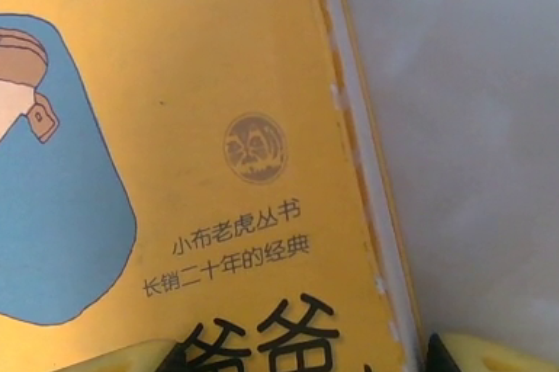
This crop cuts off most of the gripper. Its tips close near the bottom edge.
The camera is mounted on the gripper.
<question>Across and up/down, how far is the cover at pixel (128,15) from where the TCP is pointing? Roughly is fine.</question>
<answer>Left 3cm and up 5cm.</answer>
